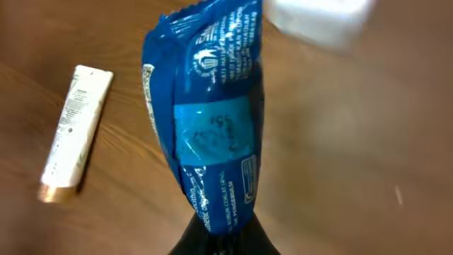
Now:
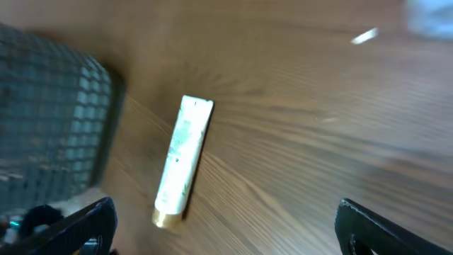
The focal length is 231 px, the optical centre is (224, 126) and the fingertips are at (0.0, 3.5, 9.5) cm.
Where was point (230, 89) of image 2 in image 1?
[132, 60]
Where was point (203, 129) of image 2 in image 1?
[101, 99]
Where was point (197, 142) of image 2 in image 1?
[94, 112]
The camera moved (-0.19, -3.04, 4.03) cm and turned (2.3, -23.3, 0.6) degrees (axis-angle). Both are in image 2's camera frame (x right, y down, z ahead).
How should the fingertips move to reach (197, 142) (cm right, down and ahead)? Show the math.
Same point in image 1: (94, 112)
Lens distortion: small
Without the rotation = (94, 112) rotated by (-2.3, 23.3, -0.6) degrees = (199, 123)
Parallax in y = 123 - 142 = -19 px
Pixels from centre = 123 - 126 = -3 px
Depth = (focal length × move down - pixels from centre × move ahead) / parallax = (231 × (-3.04) - (-3) × 4.03) / (-19) = (-702.24 - (-12.09)) / (-19) = -690.15 / (-19) = 36.3 cm
Right of the camera = (x - centre x) × depth / focal length = (197 - 224) × 36.3 / 231 = -4.2 cm
Down from the camera = (y - centre y) × depth / focal length = (142 - 126) × 36.3 / 231 = 2.5 cm
From the fingertips = (right, down, depth) - fingertips = (-4.2, 2.5, 36.3) - (0.0, 3.5, 9.5) = (-4.2, -1.0, 26.8) cm
Is that point where the fingertips would close? no
